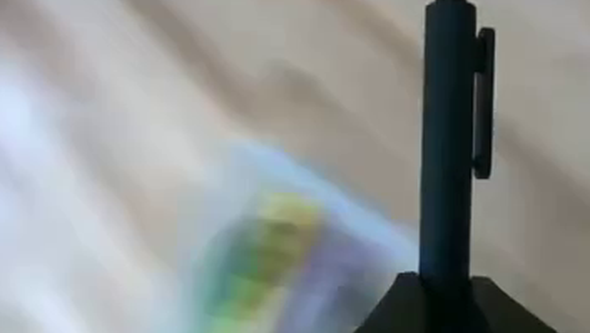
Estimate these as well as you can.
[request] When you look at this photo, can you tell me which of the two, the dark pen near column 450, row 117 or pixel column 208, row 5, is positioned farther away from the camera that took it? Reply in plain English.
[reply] Pixel column 208, row 5, it's more distant.
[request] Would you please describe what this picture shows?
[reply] A dark pen with a clip is held upright by dark gripper jaws at the bottom edge, with a blurry, multicoloured item on a light, streaked surface behind it.
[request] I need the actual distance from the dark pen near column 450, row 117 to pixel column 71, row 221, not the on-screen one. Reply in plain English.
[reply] Just about 31.3 centimetres.
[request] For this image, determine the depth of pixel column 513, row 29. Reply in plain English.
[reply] Roughly 19.5 centimetres from the viewpoint.
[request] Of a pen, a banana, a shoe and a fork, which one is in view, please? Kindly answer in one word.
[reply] Pen
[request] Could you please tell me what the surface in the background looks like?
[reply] It is a blurry, light beige surface with diagonal brownish streaks, rather like wood grain.
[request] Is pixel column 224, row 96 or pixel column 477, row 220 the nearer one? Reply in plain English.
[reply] Going with pixel column 477, row 220.
